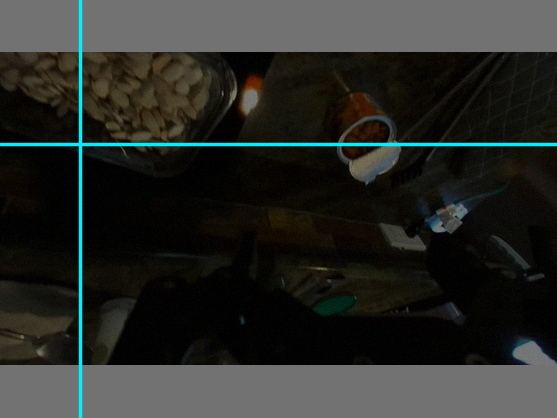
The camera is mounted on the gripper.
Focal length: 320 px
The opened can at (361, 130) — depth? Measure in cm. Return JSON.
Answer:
{"result_cm": 43.3}
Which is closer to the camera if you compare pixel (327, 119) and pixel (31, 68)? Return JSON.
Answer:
{"result": "pixel (31, 68)"}
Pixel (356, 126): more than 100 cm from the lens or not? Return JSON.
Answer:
{"result": false}
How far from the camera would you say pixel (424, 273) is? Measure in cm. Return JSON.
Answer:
{"result_cm": 57.8}
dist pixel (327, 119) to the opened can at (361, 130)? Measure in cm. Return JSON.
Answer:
{"result_cm": 5.2}
